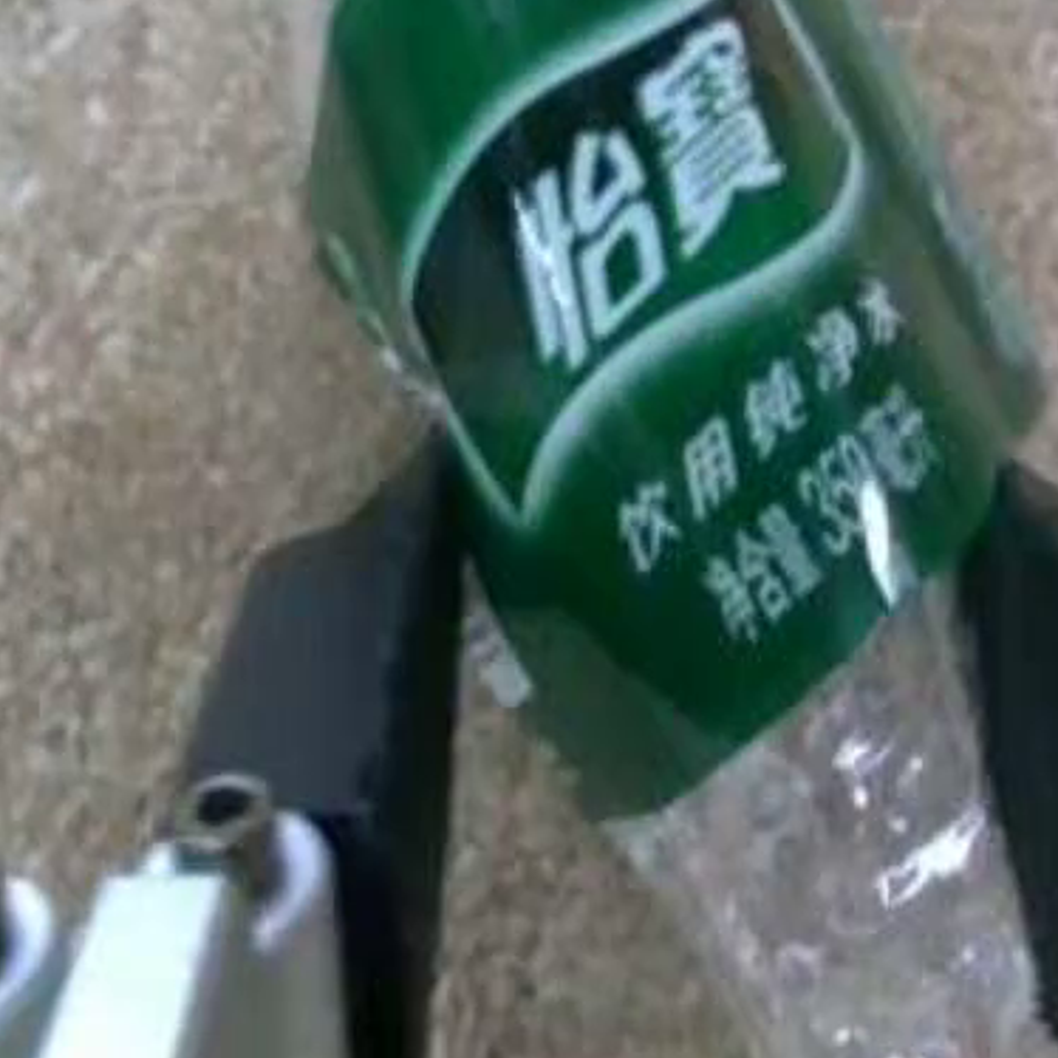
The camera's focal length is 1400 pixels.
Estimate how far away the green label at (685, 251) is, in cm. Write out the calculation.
Real size: about 4.5 cm
Endpoints: (431, 378), (923, 134)
Size in the image = sqrt((923 - 431)^2 + (378 - 134)^2) = 549 px
Depth = focal length * real size / size in the image = 1400 * 4.5 / 549 = 11.5 cm
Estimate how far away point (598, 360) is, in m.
0.111
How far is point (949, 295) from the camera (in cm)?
11.8
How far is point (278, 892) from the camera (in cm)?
8.3
